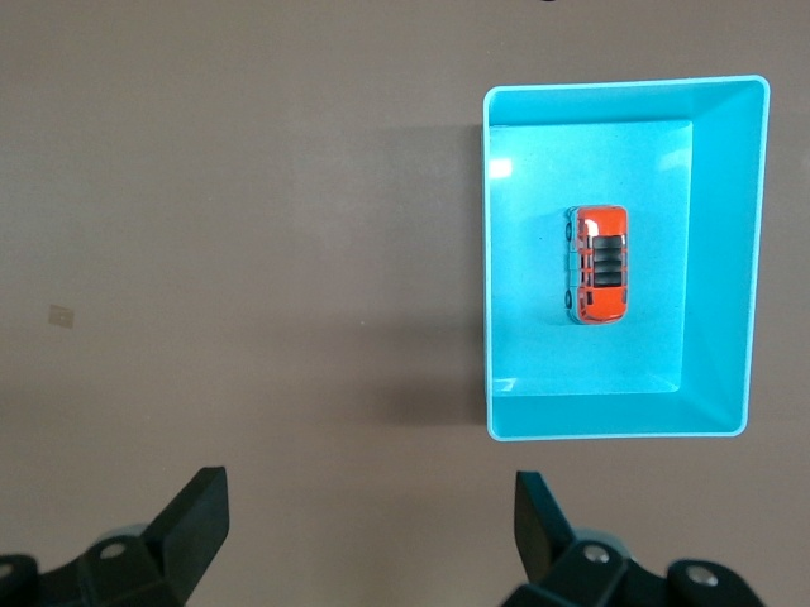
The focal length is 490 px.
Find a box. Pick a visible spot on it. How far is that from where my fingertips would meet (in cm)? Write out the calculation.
Where the fingertips would meet: at (375, 483), depth ≈ 16.4 cm
Box: at (715, 266), depth ≈ 47.2 cm
Forward = object depth - fingertip depth = 47.2 - 16.4 = 30.8 cm
Right of the fingertips ≈ 31.0 cm
Down from the fingertips ≈ -9.8 cm
Distance = √(forward² + right² + down²) = √(30.8² + 31.0² + (-9.8)²) = 44.8 cm
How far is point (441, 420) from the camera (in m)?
0.563
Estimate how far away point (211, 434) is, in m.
0.576
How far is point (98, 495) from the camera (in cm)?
59.2
